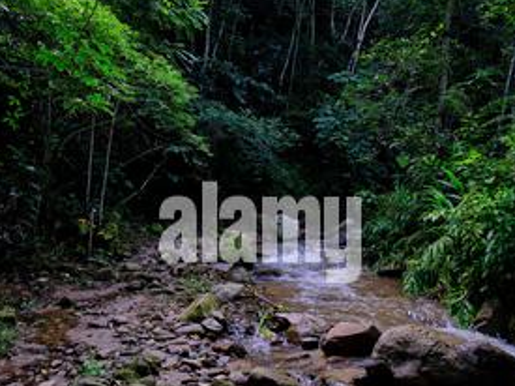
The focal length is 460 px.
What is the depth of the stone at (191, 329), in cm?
471.9
